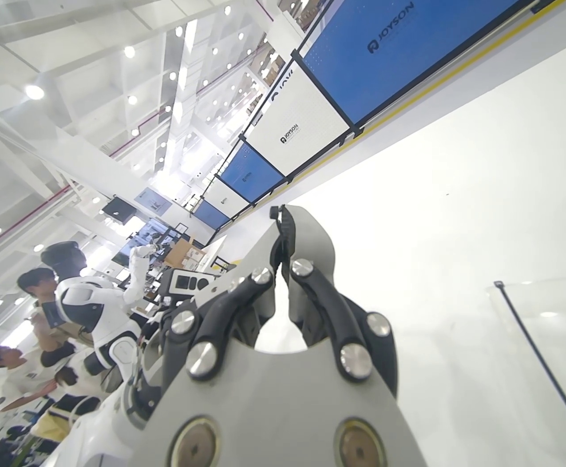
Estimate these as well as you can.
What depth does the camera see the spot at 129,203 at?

4.5m.

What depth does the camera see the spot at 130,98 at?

5.4m.

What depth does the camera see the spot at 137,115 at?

6.0m.

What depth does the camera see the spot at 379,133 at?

1.8m.

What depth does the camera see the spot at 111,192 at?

4.5m.

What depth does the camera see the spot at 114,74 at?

4.9m.

